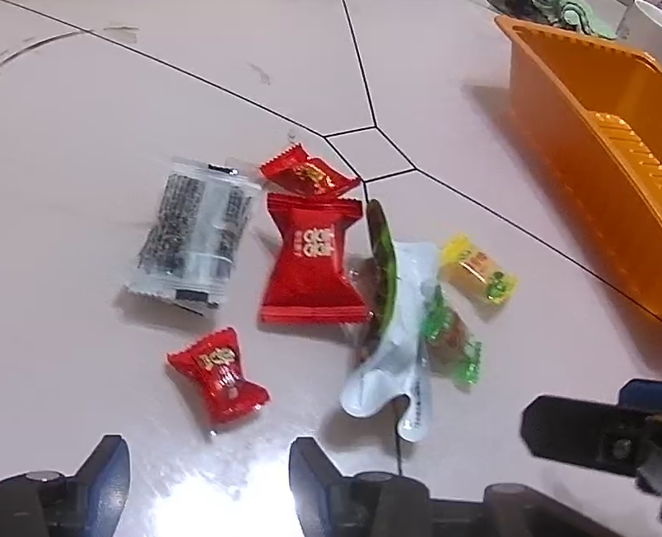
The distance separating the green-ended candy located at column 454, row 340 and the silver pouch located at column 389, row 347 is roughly 4.0 cm.
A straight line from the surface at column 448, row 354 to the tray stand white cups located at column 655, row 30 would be 52.1 cm long.
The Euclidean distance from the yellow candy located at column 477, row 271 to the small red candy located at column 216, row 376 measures 15.9 cm.
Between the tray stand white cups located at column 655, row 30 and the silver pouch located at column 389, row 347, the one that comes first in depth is the silver pouch.
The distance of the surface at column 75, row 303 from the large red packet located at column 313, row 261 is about 11.2 cm.
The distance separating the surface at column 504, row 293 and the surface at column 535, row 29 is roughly 25.8 cm.
